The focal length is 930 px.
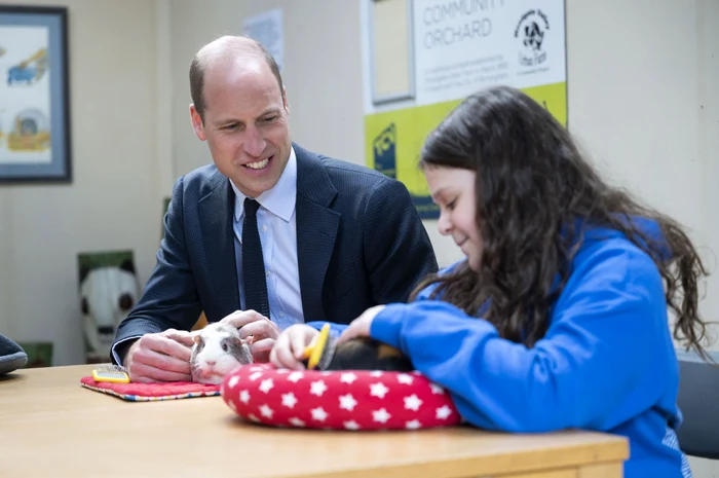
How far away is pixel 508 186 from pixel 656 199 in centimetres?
132

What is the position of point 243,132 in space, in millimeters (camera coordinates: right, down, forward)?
(-273, -253, 2199)

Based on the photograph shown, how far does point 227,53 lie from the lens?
2.22 meters

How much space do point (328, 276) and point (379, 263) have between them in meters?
0.13

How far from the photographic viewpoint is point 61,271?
223 inches

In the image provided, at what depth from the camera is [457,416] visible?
1198 mm

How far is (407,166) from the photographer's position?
359cm

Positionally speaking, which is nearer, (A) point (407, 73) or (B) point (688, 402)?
(B) point (688, 402)

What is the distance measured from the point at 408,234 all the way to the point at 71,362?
4053mm

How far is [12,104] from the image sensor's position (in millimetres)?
5570

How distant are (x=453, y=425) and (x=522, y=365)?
0.14 metres

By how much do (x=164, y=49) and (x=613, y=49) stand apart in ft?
12.6

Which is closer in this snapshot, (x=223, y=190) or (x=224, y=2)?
(x=223, y=190)

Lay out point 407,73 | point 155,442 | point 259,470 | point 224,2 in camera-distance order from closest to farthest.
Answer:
point 259,470, point 155,442, point 407,73, point 224,2

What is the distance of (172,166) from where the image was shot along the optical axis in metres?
5.86

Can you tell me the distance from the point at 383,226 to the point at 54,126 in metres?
3.97

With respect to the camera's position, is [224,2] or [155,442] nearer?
[155,442]

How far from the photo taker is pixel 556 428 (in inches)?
45.5

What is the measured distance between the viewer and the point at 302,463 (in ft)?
3.38

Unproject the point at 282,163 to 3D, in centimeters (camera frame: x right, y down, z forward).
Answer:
(-18, -18, 224)

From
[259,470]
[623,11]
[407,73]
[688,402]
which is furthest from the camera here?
[407,73]

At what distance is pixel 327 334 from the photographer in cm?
133

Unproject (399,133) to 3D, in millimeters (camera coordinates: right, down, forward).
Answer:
(155, -415, 3643)
